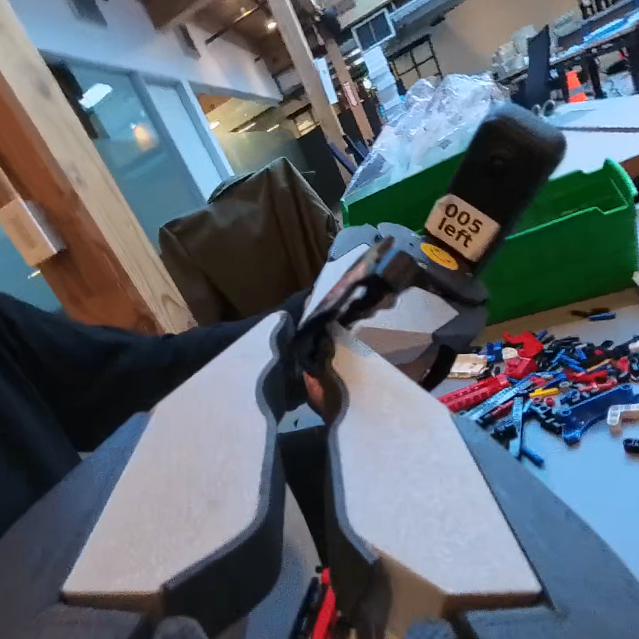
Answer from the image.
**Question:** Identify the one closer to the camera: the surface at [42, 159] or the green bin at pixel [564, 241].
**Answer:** That would be the green bin at pixel [564, 241].

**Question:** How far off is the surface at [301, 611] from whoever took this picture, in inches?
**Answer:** Roughly 12.3 inches.

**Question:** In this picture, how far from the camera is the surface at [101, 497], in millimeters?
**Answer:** Approximately 74 millimeters.

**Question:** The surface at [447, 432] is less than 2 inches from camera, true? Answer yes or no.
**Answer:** no

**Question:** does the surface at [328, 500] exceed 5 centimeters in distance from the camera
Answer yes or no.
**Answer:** yes

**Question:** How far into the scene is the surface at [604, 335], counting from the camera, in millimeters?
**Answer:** Estimated at 486 millimeters.

